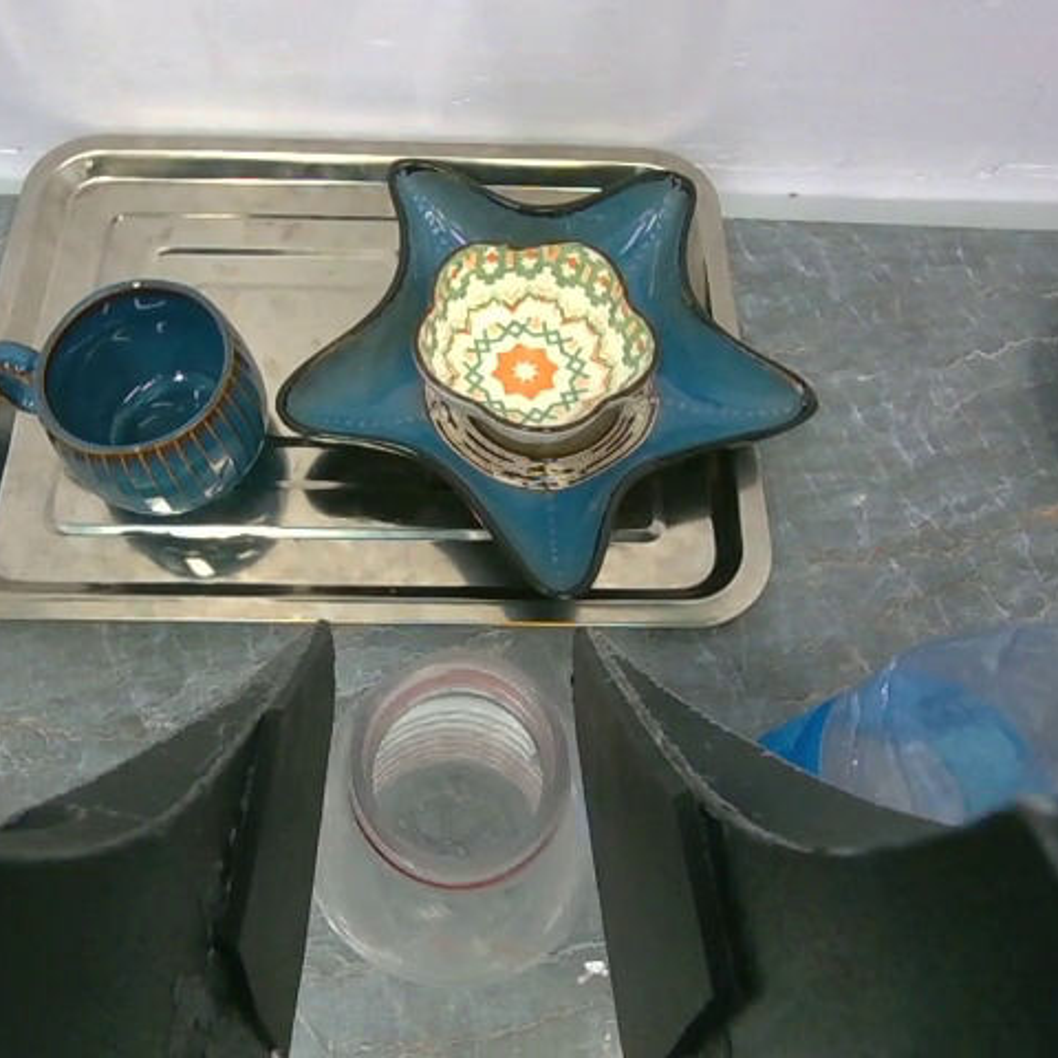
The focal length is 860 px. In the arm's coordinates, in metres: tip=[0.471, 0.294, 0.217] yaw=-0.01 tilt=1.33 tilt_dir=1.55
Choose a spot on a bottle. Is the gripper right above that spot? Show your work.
Bottle: at (981, 721)
Where the gripper would land: (454, 813)
Gap right in the picture ≈ 0.111 m
Gap up in the picture ≈ -0.005 m (measured parallel to the ground, though from here the point appears above the landing spot)
Picture right, in the arm's axes = (cos(yaw), sin(yaw)) = (cos(-0.01), sin(-0.01)) = (1.000, -0.010)
Picture up, in the arm's axes = (-sin(yaw), cos(yaw)) = (0.010, 1.000)
Move = gap right * picture right + gap up * picture up = 0.111 * (1.000, -0.010) + (-0.005) * (0.010, 1.000) = (0.111, -0.006) m
New position = tip + move = (0.471, 0.294) + (0.111, -0.006) = (0.582, 0.288) m
Length of the move = sqrt(0.111^2 + (-0.006)^2) = 0.111 m
Lined up (within 0.02 m)? 0.111 >= 0.02, so no
